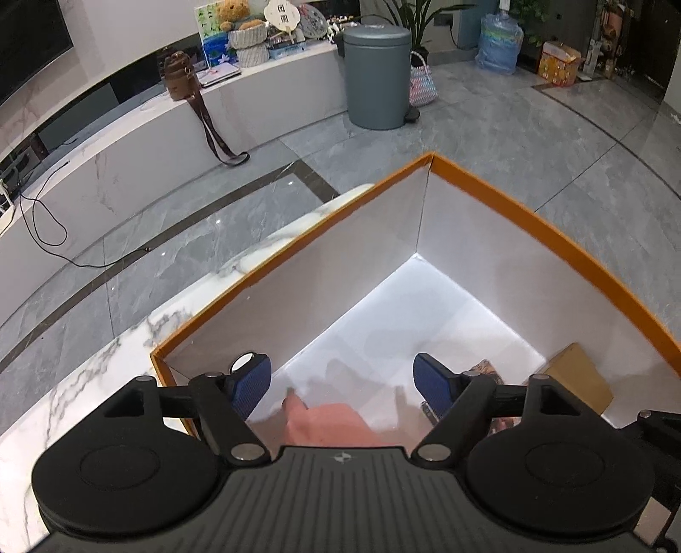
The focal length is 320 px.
Less than 70 centimetres between the lens and pixel (216,148)? no
Less than 50 centimetres between the lens and pixel (219,141)? no
Tell me how far it is between pixel (216,148) and pixel (219,141). [centimetres] 3.2 centimetres
What's farther from the viewpoint: pixel (352,160) or pixel (145,503)? pixel (352,160)
